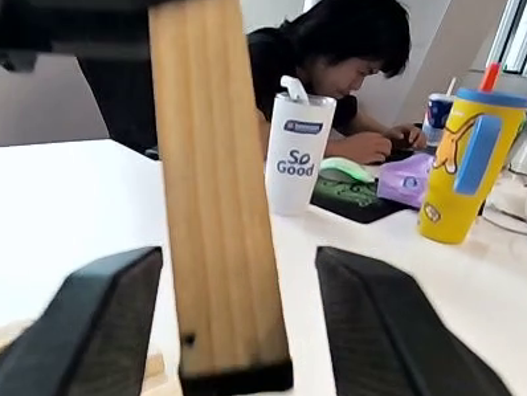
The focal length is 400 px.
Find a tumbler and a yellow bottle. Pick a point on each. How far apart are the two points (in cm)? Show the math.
Tumbler: pixel (301, 152), depth ≈ 55.6 cm
Yellow bottle: pixel (462, 162), depth ≈ 51.9 cm
Gap in the image plane ≈ 20.1 cm
Depth gap = 55.6 − 51.9 = 3.7 cm
Straight-line distance = √(gap in the image plane² + depth gap²) = √(20.1² + 3.7²) = 20.4 cm
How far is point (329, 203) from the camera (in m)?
0.668
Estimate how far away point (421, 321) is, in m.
0.066
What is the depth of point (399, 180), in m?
0.692
